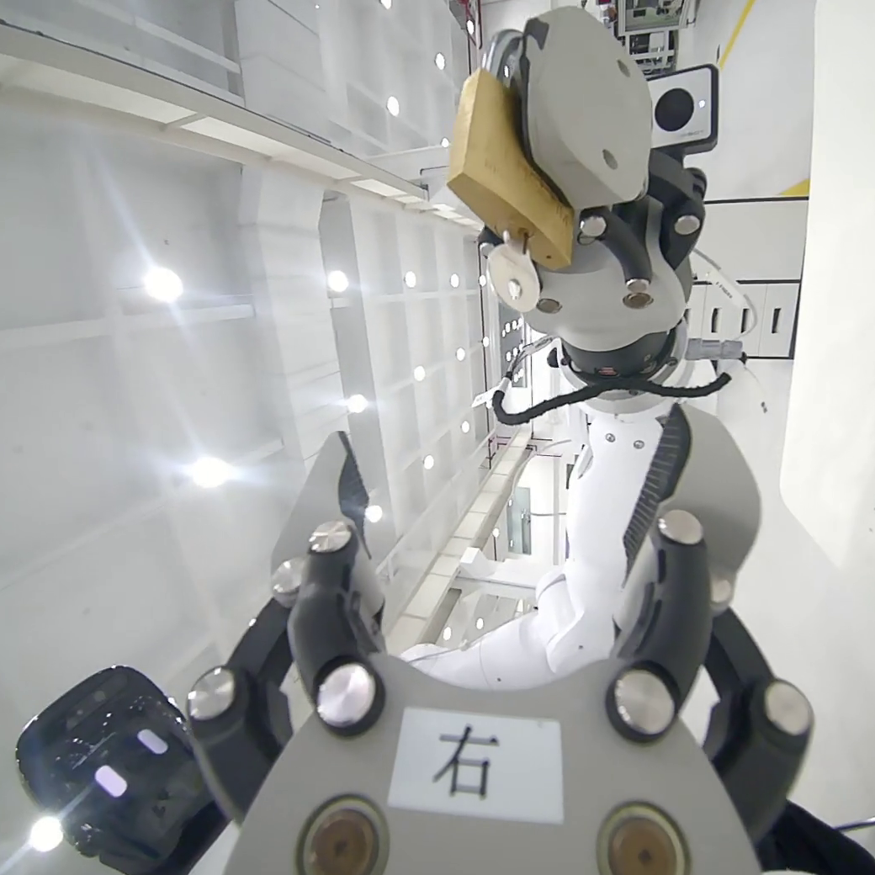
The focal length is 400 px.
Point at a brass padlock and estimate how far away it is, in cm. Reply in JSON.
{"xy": [503, 167], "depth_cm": 10.6}
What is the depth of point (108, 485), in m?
2.400
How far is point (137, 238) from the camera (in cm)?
245.7
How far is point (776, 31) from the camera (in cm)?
213.0
